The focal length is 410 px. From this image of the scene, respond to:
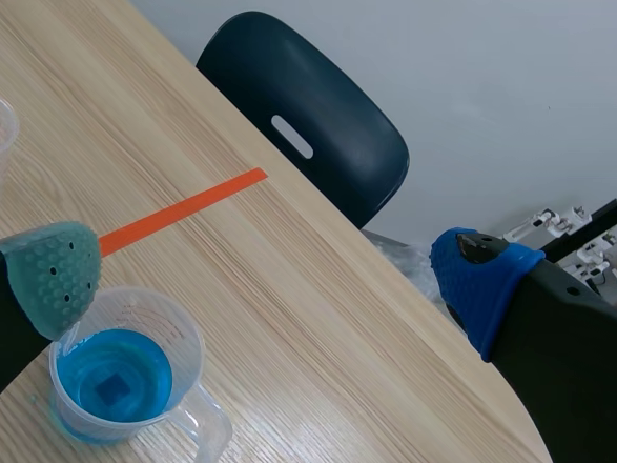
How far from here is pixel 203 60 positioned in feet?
2.463

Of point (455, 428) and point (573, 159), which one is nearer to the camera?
point (455, 428)

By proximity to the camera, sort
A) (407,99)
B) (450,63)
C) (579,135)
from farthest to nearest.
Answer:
(579,135)
(407,99)
(450,63)

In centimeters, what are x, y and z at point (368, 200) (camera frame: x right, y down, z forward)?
(10.1, -5.2, 69.5)

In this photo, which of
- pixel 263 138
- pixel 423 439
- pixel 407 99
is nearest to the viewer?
pixel 423 439

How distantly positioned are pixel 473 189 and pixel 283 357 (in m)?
1.340

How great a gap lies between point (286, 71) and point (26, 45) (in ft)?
1.292

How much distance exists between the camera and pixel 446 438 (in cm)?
46.1

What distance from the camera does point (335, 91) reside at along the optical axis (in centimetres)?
72.4

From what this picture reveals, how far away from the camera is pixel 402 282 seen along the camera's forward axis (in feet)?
1.915

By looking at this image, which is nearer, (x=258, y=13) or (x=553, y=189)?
(x=258, y=13)

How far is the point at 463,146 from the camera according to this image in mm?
1397

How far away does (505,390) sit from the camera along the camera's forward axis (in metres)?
0.562

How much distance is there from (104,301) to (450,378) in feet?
1.396

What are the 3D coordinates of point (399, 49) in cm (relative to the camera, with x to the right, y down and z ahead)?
(25.3, -50.3, 113.6)

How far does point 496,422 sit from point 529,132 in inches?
44.58

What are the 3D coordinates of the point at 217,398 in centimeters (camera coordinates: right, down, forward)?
(-8.0, 14.6, 35.8)

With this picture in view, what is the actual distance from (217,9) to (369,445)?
3.403ft

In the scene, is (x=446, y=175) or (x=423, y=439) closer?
(x=423, y=439)

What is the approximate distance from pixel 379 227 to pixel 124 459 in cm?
148.6

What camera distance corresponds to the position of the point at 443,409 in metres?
0.484

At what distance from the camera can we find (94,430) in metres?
0.258

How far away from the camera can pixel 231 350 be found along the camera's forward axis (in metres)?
0.390
